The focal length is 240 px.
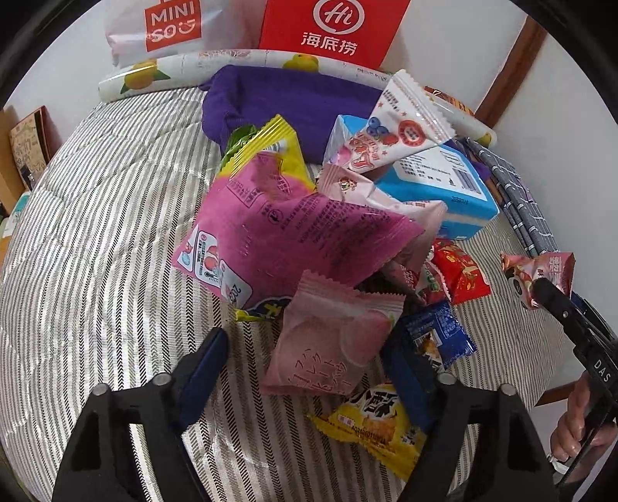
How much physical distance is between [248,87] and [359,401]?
0.367m

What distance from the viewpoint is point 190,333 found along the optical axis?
0.387 feet

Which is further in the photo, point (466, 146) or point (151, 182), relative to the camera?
point (466, 146)

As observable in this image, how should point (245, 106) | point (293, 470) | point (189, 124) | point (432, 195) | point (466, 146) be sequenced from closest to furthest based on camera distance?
point (293, 470), point (432, 195), point (189, 124), point (245, 106), point (466, 146)

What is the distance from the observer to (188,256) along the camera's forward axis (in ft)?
0.376

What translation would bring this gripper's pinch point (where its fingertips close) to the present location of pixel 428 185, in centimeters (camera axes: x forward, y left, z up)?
(1.0, -8.5, 9.1)

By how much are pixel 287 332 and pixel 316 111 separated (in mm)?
291

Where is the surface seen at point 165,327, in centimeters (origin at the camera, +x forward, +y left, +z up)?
(11.5, 7.9, -3.4)

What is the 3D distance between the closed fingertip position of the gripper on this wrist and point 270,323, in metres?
0.020

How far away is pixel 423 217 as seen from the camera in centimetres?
10.8

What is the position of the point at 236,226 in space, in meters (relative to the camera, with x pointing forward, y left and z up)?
(0.090, 0.027, 0.016)

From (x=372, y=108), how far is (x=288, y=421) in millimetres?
416

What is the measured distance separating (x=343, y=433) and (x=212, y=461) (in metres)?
0.071

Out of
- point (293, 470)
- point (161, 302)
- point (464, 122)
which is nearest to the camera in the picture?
point (293, 470)

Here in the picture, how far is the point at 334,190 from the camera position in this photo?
121 mm

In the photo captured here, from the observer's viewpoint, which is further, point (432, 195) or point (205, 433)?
point (432, 195)

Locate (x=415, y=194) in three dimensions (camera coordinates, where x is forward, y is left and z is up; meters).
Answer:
(0.138, -0.072, 0.048)

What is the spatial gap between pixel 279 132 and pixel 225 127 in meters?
0.072

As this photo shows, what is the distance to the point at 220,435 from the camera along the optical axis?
9.6 cm

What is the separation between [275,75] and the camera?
26.3 cm

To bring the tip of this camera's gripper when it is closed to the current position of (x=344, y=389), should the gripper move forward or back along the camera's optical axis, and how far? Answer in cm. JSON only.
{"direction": "back", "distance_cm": 2.9}

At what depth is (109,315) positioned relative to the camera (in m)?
0.107

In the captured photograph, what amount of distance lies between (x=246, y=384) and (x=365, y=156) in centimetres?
13.4

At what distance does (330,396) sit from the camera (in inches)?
4.72

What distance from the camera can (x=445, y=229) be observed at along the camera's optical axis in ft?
0.608

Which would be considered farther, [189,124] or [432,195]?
[189,124]

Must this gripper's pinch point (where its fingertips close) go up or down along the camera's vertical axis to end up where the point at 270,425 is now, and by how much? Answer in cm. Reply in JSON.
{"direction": "down", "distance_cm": 4.9}
